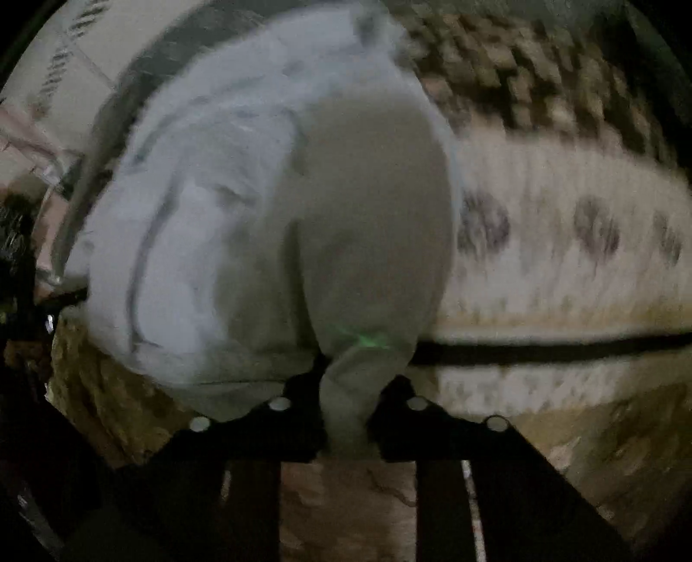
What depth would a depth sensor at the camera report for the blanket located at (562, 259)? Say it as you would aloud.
Five inches

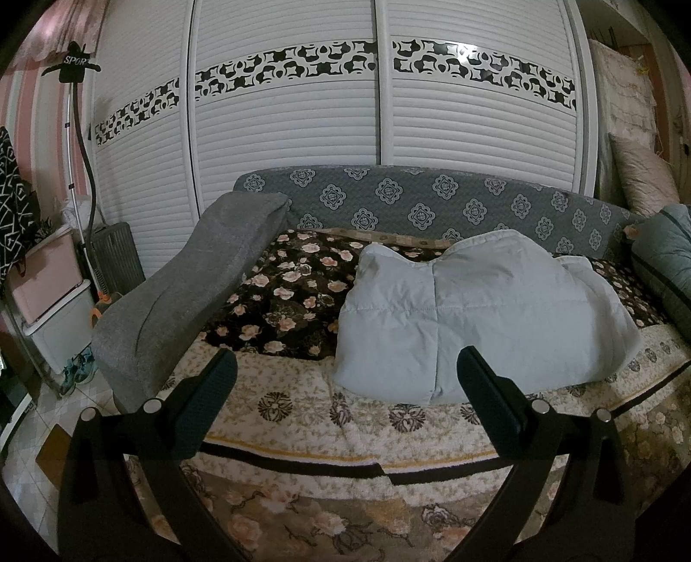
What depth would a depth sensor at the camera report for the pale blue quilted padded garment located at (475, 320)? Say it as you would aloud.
Eleven inches

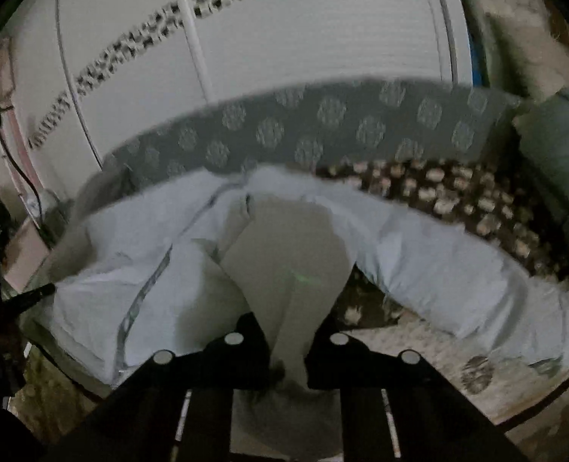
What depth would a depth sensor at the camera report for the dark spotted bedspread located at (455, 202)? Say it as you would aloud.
Fourteen inches

